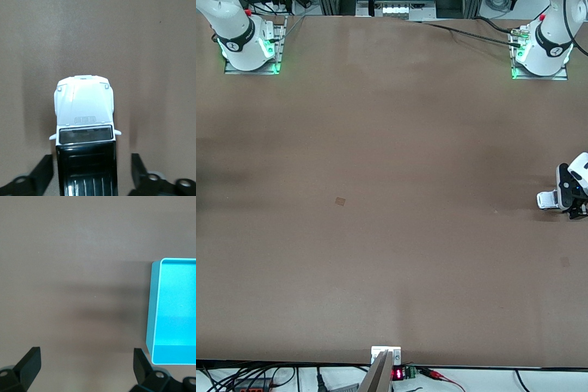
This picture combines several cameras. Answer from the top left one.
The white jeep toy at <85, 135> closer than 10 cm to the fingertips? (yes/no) Yes
